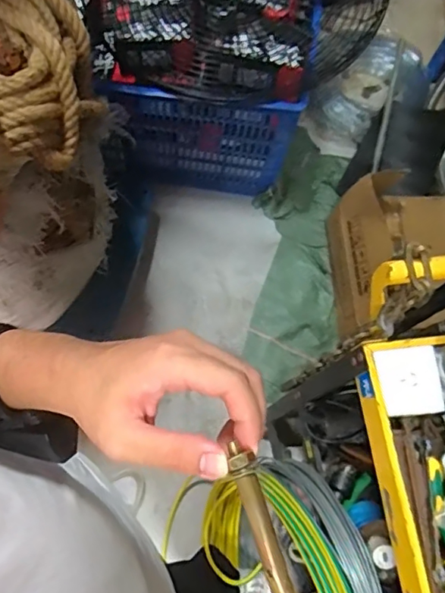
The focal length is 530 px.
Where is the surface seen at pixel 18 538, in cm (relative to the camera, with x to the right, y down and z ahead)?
(-11.7, 13.9, 28.9)

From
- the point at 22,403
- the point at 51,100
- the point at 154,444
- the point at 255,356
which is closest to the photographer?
the point at 154,444

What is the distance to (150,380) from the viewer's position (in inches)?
11.02

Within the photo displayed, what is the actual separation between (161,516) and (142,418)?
112.0cm

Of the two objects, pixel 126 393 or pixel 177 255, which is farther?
pixel 177 255

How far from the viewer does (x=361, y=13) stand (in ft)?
5.39

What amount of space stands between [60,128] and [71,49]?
0.14 metres

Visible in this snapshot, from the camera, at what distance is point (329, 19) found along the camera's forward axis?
5.260 feet

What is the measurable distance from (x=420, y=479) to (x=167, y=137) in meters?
1.03

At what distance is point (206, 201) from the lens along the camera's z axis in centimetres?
157.1

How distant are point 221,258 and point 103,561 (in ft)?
4.11

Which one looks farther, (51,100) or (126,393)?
(51,100)

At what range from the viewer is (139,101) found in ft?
4.06

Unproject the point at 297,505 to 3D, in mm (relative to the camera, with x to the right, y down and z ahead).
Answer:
(136, 389, 979)

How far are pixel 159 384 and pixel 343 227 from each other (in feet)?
3.75

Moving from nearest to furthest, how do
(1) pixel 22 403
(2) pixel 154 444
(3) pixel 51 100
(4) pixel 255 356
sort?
(2) pixel 154 444, (1) pixel 22 403, (3) pixel 51 100, (4) pixel 255 356

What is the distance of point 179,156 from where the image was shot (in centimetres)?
145.4

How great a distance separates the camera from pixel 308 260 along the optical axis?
1524 mm

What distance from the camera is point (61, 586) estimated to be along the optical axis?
0.29 m

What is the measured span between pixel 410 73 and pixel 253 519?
161.9 centimetres

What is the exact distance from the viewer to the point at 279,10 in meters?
1.15

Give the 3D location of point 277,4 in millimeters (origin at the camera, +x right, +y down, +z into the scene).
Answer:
(110, -612, 1152)
